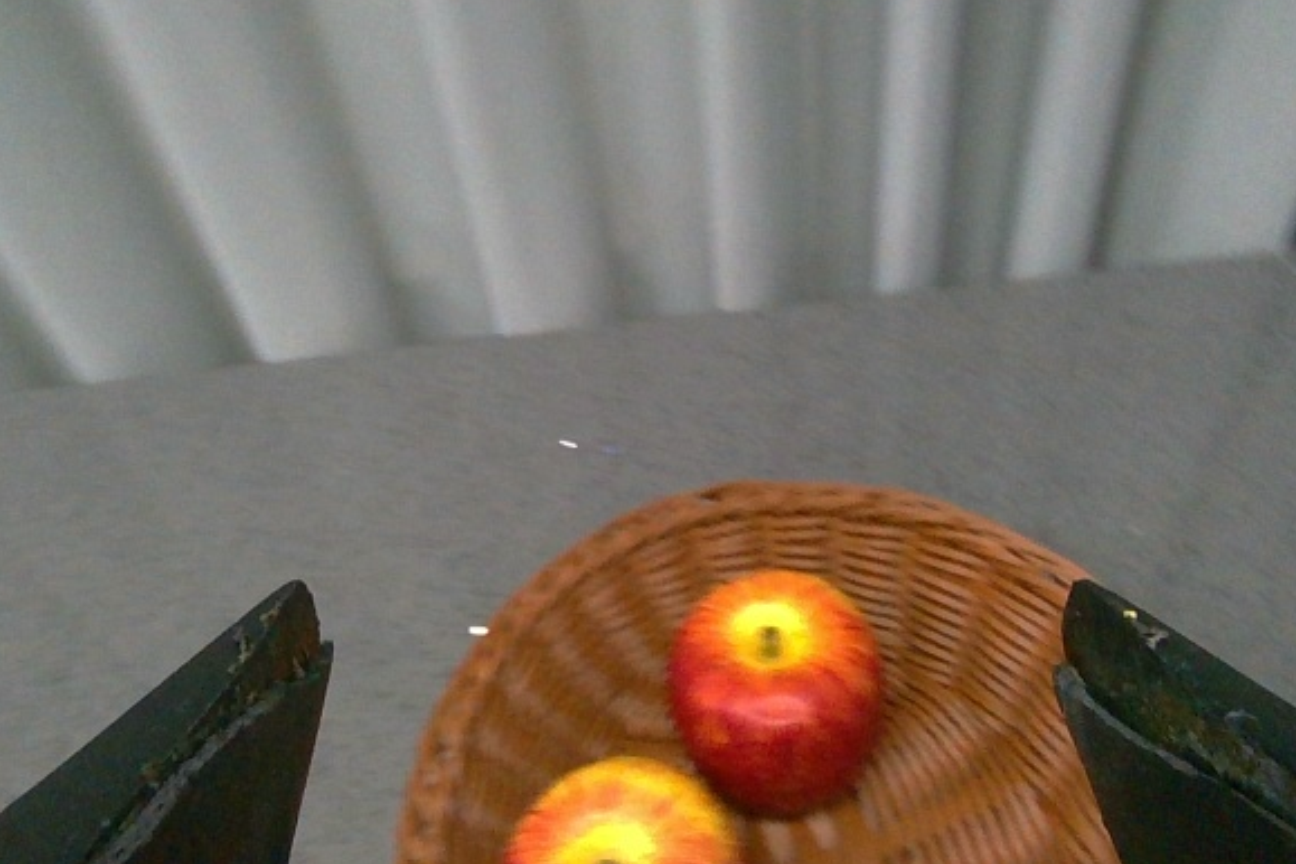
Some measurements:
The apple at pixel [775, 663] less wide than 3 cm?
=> No.
